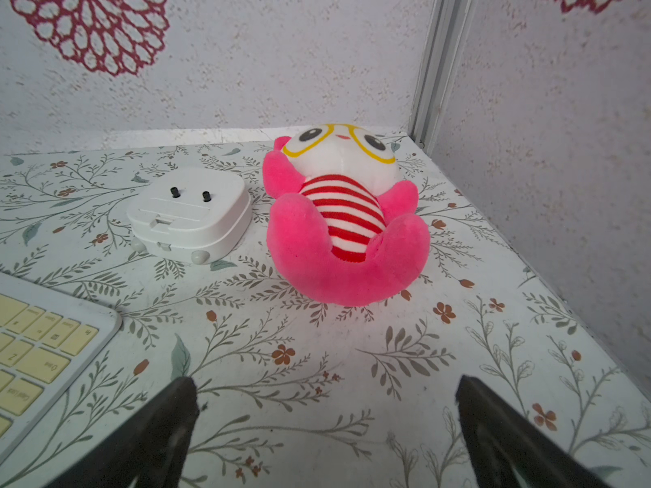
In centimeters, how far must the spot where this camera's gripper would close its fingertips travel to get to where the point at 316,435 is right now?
8.2

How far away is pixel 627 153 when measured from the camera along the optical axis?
0.223 metres

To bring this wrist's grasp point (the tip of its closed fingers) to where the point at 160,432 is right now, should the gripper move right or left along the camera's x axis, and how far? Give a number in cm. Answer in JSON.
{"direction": "left", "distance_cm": 4.8}

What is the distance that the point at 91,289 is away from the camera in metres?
0.225

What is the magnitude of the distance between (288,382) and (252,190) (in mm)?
220

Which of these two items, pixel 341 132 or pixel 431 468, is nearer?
pixel 431 468

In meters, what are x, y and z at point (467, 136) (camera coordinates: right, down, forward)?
(0.213, -0.151, 0.404)

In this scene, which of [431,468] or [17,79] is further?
[17,79]

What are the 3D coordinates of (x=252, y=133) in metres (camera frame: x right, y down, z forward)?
(-0.121, -0.172, 0.454)

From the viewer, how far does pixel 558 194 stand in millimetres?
280

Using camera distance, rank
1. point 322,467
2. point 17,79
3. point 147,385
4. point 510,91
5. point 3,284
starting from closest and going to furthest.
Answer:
1. point 322,467
2. point 147,385
3. point 3,284
4. point 510,91
5. point 17,79

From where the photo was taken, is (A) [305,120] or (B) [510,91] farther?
(A) [305,120]

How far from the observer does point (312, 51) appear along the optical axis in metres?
0.407

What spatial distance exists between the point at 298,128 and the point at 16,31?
363 millimetres

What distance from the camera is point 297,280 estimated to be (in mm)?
180

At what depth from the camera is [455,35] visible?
0.397 metres

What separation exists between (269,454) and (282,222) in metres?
0.120

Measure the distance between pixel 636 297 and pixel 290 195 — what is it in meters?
0.295

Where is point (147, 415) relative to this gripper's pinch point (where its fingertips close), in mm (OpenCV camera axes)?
(-49, -6, -21)

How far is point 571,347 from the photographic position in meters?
0.198

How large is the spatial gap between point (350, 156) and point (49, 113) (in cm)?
45.6

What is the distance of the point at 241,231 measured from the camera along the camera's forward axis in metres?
0.263

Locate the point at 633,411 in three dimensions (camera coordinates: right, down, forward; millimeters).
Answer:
(193, 98, 170)

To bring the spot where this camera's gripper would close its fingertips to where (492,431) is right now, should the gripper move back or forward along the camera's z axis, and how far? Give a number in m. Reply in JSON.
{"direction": "back", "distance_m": 0.017}

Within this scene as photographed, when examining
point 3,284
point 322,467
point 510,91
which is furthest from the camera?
point 510,91

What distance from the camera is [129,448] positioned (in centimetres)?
6.6

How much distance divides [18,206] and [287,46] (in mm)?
375
